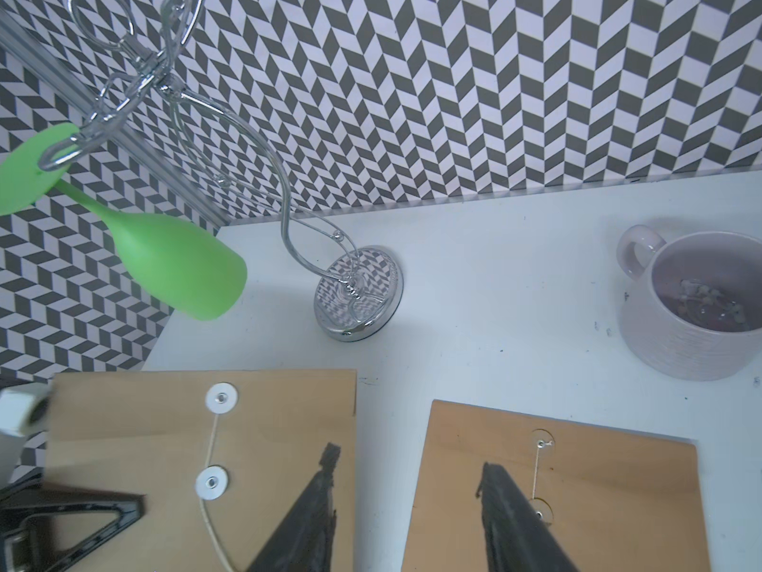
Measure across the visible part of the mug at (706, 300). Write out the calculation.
True span ~ 11.9 cm
Endpoints: (700, 381), (712, 231)
Span in pixels = sqrt((712 - 700)**2 + (381 - 231)**2) = 150 px
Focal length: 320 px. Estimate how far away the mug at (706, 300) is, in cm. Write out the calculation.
Depth = focal length * true span / span in pixels = 320 * 11.9 / 150 = 25.4 cm
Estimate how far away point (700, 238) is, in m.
0.262
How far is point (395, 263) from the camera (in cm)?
48.2
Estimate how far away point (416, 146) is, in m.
0.480
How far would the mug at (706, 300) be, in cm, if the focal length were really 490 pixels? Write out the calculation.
Depth = focal length * true span / span in pixels = 490 * 11.9 / 150 = 38.9 cm
